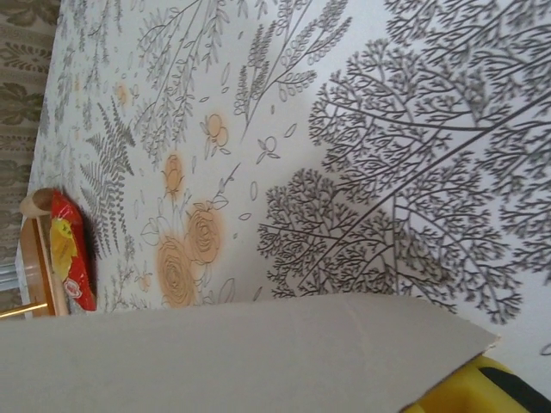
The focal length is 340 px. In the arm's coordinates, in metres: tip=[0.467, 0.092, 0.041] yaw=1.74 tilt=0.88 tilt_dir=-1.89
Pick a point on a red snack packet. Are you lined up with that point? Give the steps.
Red snack packet: pixel (67, 247)
Spot straight below the gripper: (337, 310)
Error right in the image ≈ -0.284 m
Error up in the image ≈ -0.013 m (as if seen from straight overhead; perspective puts the point's pixel above the landing spot)
Image right, in the arm's axes = (cos(yaw), sin(yaw)) = (cos(1.74), sin(1.74)) = (-0.168, 0.986)
Image up, in the arm's axes = (-sin(yaw), cos(yaw)) = (-0.986, -0.168)
Move = error right * image right + error up * image up = -0.284 * (-0.168, 0.986) + (-0.013) * (-0.986, -0.168) = (0.061, -0.278) m
New position = tip + move = (0.467, 0.092) + (0.061, -0.278) = (0.528, -0.186) m
Length of the move = sqrt(0.061^2 + (-0.278)^2) = 0.285 m
Lined up (within 0.02 m)? 0.285 >= 0.02, so no
